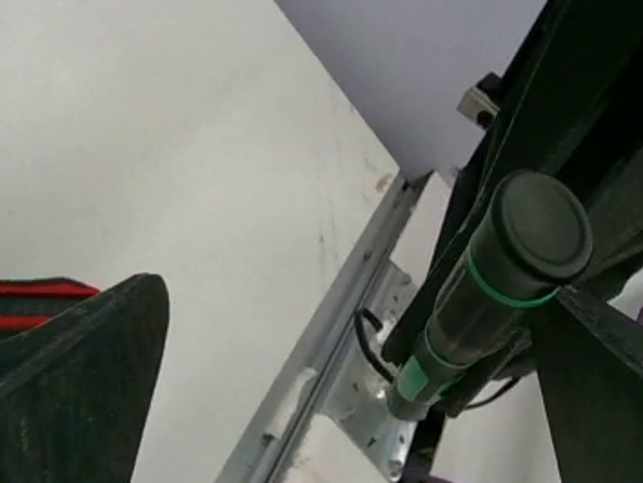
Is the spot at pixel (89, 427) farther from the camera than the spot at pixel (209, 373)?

no

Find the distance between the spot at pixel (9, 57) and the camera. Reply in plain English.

Estimated at 45.9 cm.

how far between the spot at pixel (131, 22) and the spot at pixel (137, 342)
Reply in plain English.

Close to 47.8 cm.

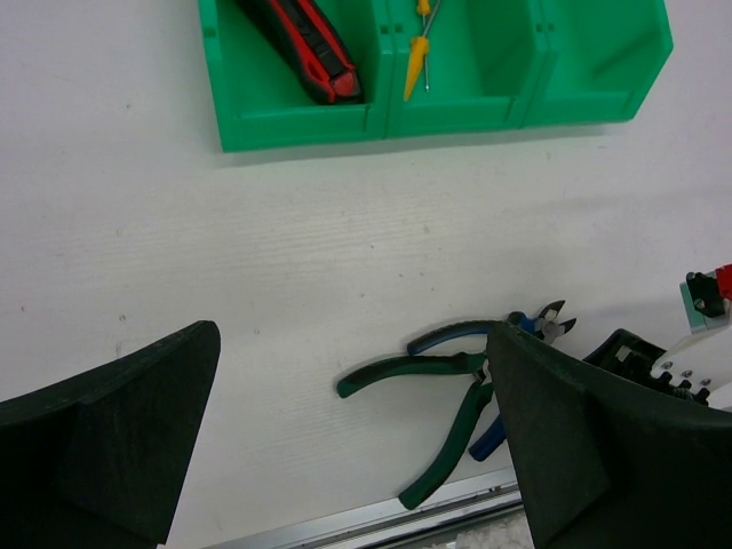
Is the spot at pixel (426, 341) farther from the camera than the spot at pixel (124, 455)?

yes

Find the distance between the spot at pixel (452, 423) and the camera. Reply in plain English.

Estimated at 36.3 cm.

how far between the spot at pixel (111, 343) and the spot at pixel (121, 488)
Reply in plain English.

Close to 24.7 cm.

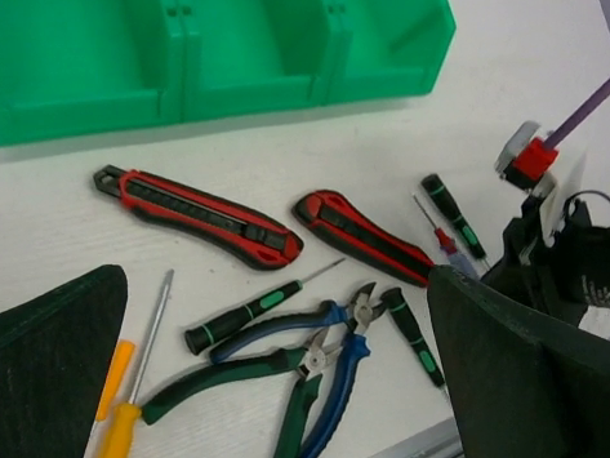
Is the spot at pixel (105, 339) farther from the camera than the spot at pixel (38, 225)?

no

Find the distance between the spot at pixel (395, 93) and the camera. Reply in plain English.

Estimated at 44.5 cm.

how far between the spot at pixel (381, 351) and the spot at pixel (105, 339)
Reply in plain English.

Close to 32.1 cm.

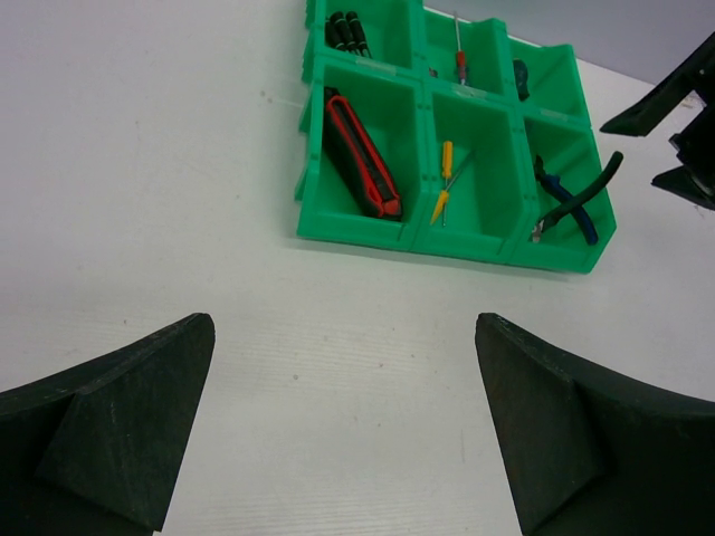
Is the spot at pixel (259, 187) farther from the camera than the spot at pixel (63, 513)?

yes

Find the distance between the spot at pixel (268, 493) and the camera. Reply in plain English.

Estimated at 36.1 cm.

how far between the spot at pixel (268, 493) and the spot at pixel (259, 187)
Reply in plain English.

Close to 28.8 cm.

